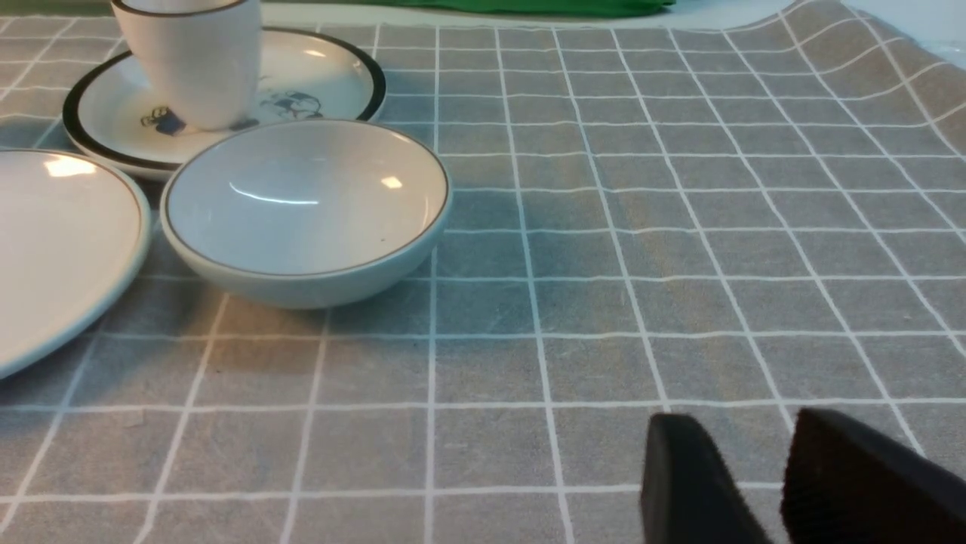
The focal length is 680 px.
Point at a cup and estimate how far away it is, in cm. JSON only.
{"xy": [192, 38], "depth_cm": 37.2}
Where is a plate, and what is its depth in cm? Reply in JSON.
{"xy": [323, 80], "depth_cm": 48.0}
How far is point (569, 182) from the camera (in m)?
0.414
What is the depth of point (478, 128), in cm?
45.8
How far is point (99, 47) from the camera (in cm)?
51.8
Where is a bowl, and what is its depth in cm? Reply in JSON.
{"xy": [306, 206], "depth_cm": 36.2}
